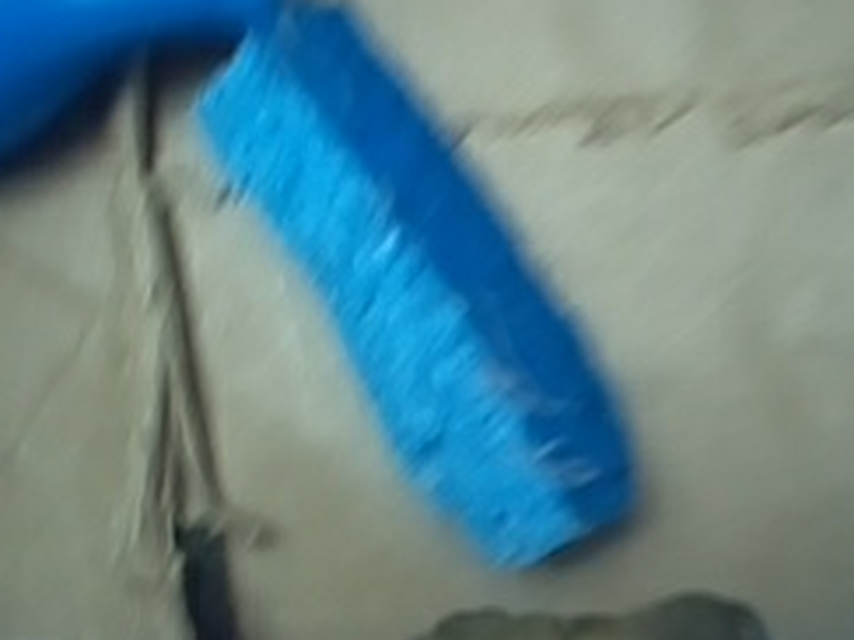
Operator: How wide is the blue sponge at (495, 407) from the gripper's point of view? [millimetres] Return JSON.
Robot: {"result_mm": 22}
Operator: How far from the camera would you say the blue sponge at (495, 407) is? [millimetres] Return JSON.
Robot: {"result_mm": 130}
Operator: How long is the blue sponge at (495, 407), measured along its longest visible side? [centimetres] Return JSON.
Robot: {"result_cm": 7}
